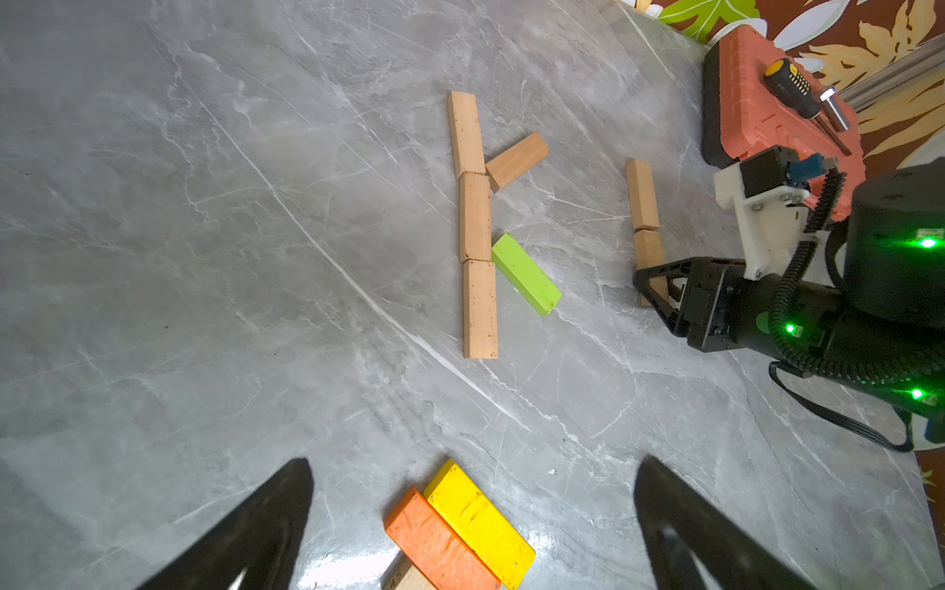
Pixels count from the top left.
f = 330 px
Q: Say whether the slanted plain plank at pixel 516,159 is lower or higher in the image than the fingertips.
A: The slanted plain plank at pixel 516,159 is higher in the image.
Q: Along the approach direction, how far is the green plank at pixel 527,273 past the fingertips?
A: 20.6 centimetres or so.
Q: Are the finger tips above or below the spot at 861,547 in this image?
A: In the image, the finger tips are above the spot at 861,547.
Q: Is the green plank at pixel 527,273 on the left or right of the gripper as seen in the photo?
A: Going by the photo, right.
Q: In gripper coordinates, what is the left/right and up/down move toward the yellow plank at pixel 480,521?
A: Move the gripper 0.7 centimetres right and 15.3 centimetres down.
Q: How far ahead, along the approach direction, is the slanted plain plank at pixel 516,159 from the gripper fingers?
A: Estimated 27.2 centimetres.
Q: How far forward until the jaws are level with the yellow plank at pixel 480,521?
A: About 7.7 centimetres, forward only.
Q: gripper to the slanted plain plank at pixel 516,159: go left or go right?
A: Pretty sure it's right.
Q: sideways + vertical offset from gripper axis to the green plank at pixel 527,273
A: In the tool frame, pointing the fingers straight at the green plank at pixel 527,273 calls for a shift of 5.1 centimetres right and 3.2 centimetres down.
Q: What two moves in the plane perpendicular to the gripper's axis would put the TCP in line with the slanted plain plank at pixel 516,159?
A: Move 4.4 centimetres right and 5.0 centimetres up.
